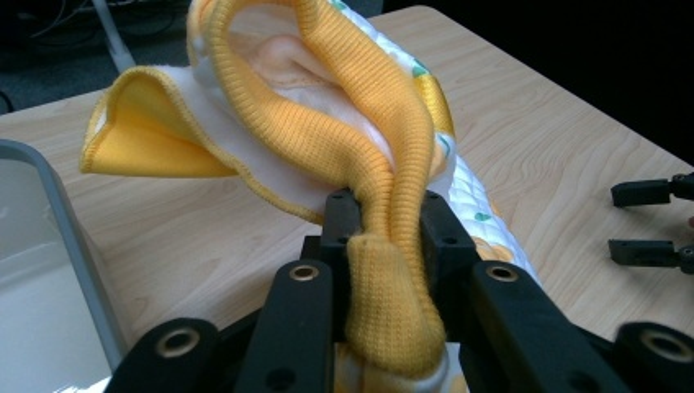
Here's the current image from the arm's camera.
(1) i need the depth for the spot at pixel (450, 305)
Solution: 7.8 centimeters
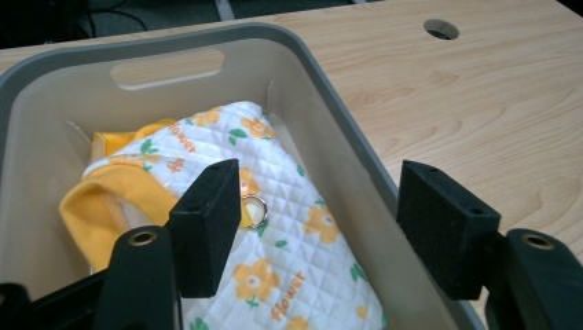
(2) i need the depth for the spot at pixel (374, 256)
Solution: 18.9 centimeters
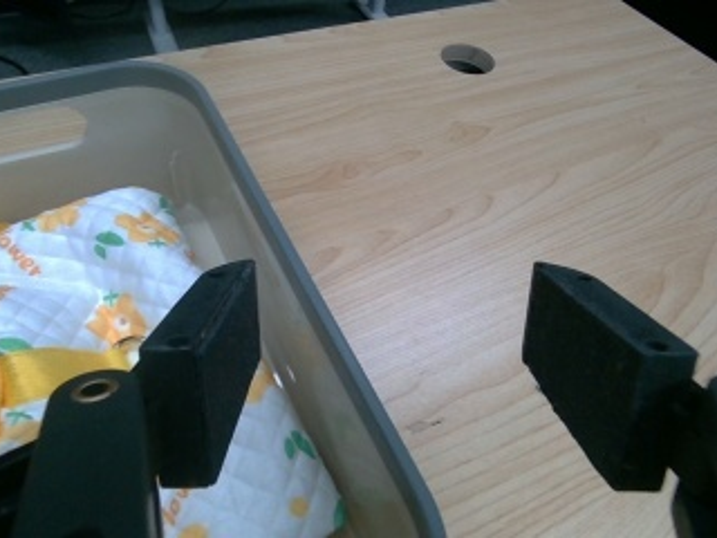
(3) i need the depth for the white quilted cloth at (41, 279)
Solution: 21.9 centimeters
